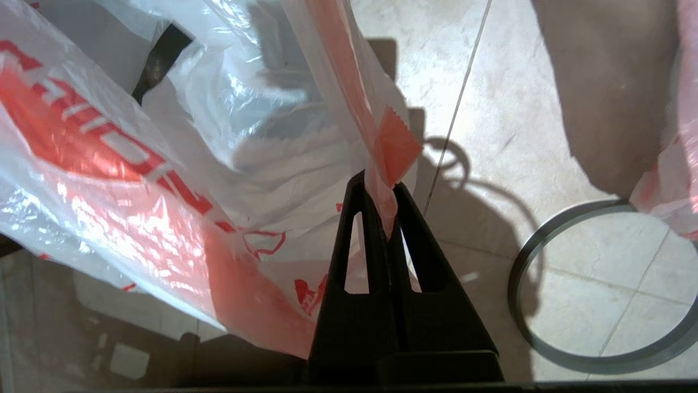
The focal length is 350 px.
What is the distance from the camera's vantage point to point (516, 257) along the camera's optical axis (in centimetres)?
47.4

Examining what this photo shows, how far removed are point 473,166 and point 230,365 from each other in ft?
1.660

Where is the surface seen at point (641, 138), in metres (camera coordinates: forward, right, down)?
(0.418, 0.351, -0.071)

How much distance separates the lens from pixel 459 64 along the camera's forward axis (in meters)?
0.416

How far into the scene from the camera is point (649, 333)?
18.98 inches

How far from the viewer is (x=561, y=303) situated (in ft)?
1.586

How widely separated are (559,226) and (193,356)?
0.606 meters

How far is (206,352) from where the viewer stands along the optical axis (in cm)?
59.4

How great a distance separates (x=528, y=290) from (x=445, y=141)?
23.9 cm

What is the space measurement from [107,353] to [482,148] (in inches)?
28.12

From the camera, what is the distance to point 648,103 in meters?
0.406

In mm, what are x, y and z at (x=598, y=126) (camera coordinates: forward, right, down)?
(419, 300, -86)

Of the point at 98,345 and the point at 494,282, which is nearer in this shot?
the point at 494,282

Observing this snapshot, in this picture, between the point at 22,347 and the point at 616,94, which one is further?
the point at 22,347

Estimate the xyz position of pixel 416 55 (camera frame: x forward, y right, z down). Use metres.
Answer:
(0.418, 0.079, -0.169)

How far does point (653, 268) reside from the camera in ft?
1.504

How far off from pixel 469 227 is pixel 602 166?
177 millimetres

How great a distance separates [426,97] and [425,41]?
2.52 inches

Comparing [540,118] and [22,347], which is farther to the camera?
[22,347]

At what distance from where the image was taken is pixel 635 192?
39.0 centimetres

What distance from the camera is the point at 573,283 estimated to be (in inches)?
18.68
